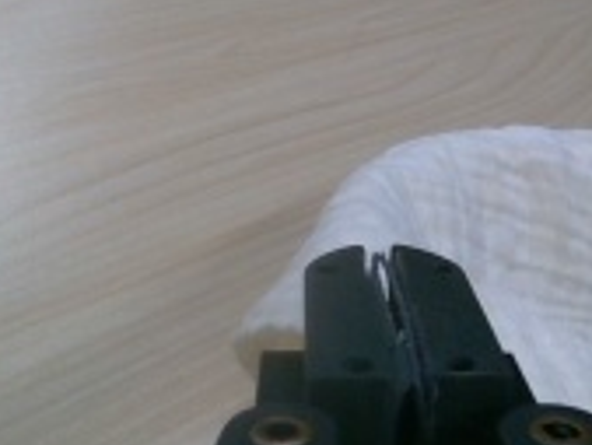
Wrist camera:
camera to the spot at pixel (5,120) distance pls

28.7 centimetres

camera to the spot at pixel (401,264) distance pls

10.5 centimetres

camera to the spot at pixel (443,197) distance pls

20.5 centimetres

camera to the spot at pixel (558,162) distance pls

21.5 centimetres

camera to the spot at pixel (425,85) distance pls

38.7 centimetres

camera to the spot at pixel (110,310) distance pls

23.0 centimetres

